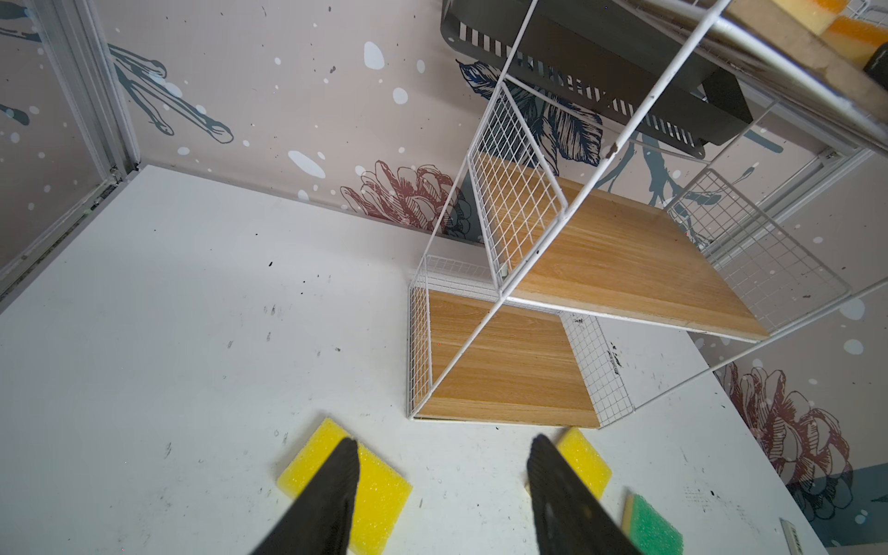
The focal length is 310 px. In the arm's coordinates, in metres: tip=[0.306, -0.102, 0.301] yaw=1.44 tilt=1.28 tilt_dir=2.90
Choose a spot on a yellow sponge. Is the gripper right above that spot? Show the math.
Yellow sponge: pixel (384, 490)
Spot straight below the gripper: below the picture
Error right in the picture ≈ 0.042 m
Error up in the picture ≈ 0.047 m
Picture right, in the arm's axes = (cos(yaw), sin(yaw)) = (cos(1.44), sin(1.44)) = (0.130, 0.991)
Picture up, in the arm's axes = (-sin(yaw), cos(yaw)) = (-0.991, 0.130)
Move = error right × picture right + error up × picture up = 0.042 × (0.130, 0.991) + 0.047 × (-0.991, 0.130) = (-0.041, 0.048) m
New position = tip + move = (0.306, -0.102) + (-0.041, 0.048) = (0.265, -0.054) m
Distance to move = √((-0.041)² + 0.048²) = 0.063 m
Lined up (within 0.02 m)? 0.063 ≥ 0.02, so no
